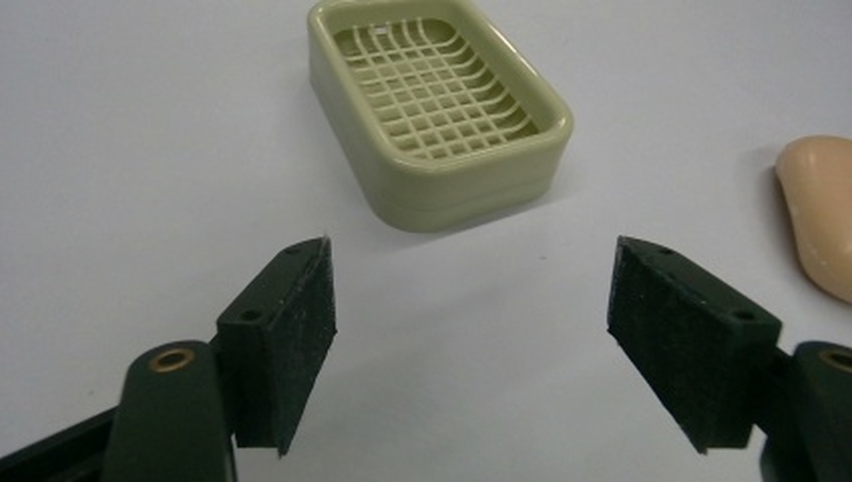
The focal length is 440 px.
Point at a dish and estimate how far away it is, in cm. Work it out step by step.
Pixel: (439, 107)
Opposite edges: (340, 142), (519, 55)
Span in pixels = √((519 - 340)² + (142 - 55)²) = 199 px
Actual span ≈ 8.9 cm
Depth = focal length · actual span / span in pixels = 440 · 8.9 / 199 = 19.7 cm
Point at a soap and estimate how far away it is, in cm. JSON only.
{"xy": [818, 211], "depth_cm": 17.8}
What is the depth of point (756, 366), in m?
0.067
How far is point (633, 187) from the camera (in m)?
0.201
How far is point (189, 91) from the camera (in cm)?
20.5
